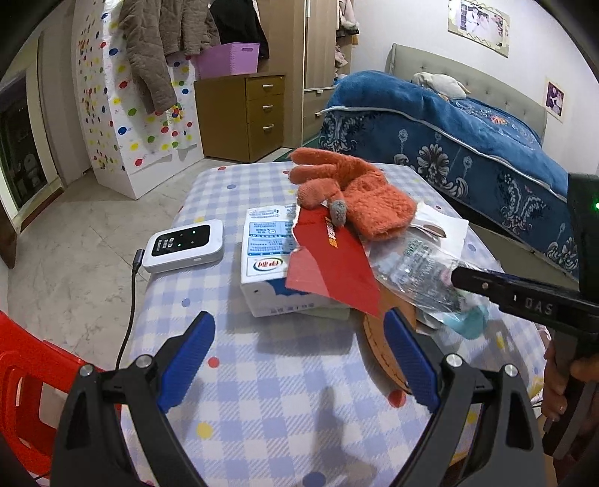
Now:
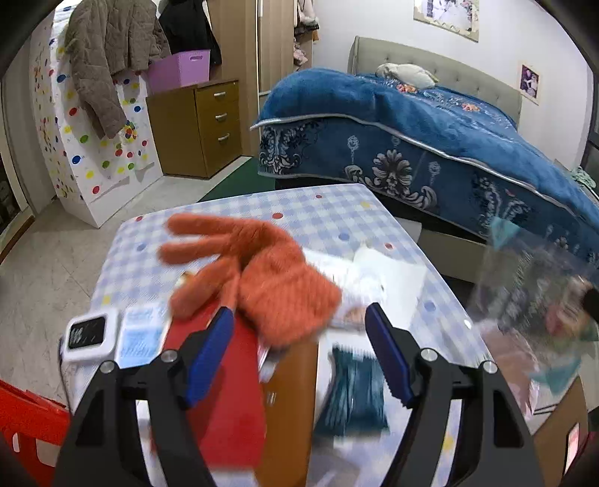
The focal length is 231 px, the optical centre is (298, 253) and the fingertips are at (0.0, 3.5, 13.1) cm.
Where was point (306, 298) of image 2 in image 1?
[390, 203]
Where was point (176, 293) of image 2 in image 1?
[305, 191]
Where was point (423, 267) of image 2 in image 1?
[466, 221]
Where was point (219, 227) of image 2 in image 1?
[330, 159]
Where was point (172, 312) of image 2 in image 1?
[301, 204]
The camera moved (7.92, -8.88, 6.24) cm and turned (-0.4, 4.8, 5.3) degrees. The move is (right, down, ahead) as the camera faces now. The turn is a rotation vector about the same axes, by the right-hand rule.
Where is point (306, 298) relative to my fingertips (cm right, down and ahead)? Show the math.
Same point in image 1: (390, 203)
Lens distortion: small
With the camera's turn undone = (390, 203) rotated by (0.4, -4.8, -5.3) degrees = (364, 196)
Disparity in y = 196 - 298 = -102 px
Pixels from centre = 196 - 253 = -57 px
Depth = (focal length · move down - pixels from centre · move ahead) / disparity = (231 · (-8.88) - (-57) · 6.24) / (-102) = (-2051.28 - (-355.68)) / (-102) = -1695.6 / (-102) = 16.6 cm
Right of the camera = (x - centre x) · depth / focal length = (306 - 298) · 16.6 / 231 = 0.6 cm
Down from the camera = (y - centre y) · depth / focal length = (298 - 253) · 16.6 / 231 = 3.2 cm
From the fingertips = (right, down, depth) - fingertips = (0.6, 3.2, 16.6) - (0.0, 3.5, 13.1) = (0.6, -0.3, 3.5) cm
If I closed now, would that point be between the fingertips? no
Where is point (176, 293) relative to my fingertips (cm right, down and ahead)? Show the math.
Same point in image 1: (305, 191)
Lens distortion: too large to triangulate
Depth ≈ 14.8 cm
Right of the camera ≈ -8.9 cm
Down from the camera ≈ 2.9 cm
From the fingertips = (right, down, depth) - fingertips = (-8.9, 2.9, 14.8) - (0.0, 3.5, 13.1) = (-8.9, -0.6, 1.7) cm
If I closed now, would that point be between the fingertips? no
